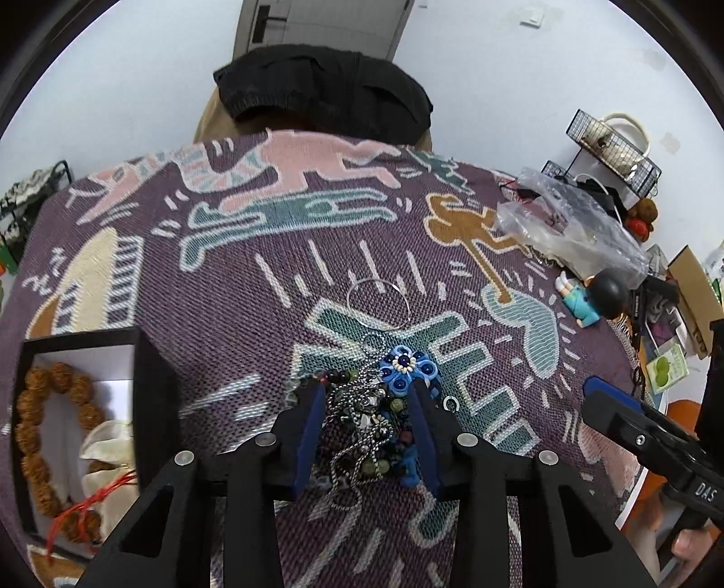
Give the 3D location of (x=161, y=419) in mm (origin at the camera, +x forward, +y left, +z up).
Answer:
(102, 98, -51)

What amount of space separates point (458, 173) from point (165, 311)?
462 millimetres

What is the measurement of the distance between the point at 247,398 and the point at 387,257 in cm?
16.8

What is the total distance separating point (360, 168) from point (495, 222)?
0.206 meters

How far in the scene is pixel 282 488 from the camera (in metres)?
0.064

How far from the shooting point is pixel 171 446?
0.345 feet

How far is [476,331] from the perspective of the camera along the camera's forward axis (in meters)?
0.225

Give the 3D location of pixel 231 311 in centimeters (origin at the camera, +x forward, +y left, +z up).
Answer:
(17.8, 9.3, 0.2)

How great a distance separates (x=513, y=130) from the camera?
2.378 ft

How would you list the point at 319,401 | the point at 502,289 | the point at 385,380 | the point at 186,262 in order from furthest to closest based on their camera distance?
the point at 502,289 > the point at 186,262 > the point at 385,380 > the point at 319,401

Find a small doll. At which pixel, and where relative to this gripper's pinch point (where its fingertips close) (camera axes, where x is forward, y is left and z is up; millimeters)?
[593,298], offset (125, -279, 55)

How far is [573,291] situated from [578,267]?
39 millimetres

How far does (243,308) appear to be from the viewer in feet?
0.599

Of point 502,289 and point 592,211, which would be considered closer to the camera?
point 502,289

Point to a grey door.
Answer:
(326, 22)

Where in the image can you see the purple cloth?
(226, 343)

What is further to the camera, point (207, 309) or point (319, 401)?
point (207, 309)

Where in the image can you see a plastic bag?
(565, 225)

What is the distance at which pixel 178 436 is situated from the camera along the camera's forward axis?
0.392 ft

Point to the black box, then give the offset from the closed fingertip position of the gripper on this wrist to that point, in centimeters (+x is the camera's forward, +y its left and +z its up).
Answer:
[150,362], offset (-2.9, 10.1, 1.2)

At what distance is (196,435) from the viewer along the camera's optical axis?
0.127 m

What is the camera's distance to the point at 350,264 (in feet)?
0.763
